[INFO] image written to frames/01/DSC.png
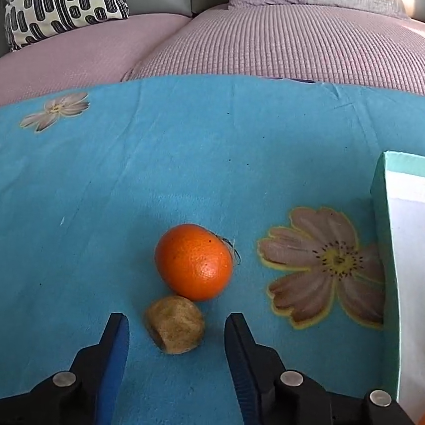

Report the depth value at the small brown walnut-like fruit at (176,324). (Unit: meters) The distance from the camera to the small brown walnut-like fruit at (176,324) is 0.117m.
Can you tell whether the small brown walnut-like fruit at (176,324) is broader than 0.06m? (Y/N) N
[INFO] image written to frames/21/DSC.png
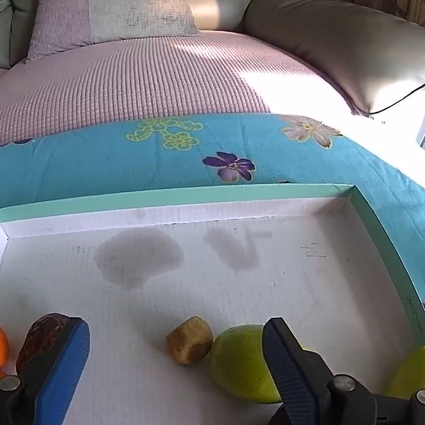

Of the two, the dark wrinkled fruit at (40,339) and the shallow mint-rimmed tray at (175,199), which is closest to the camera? Measured from the camera, the closer of the dark wrinkled fruit at (40,339) and the shallow mint-rimmed tray at (175,199) is the dark wrinkled fruit.
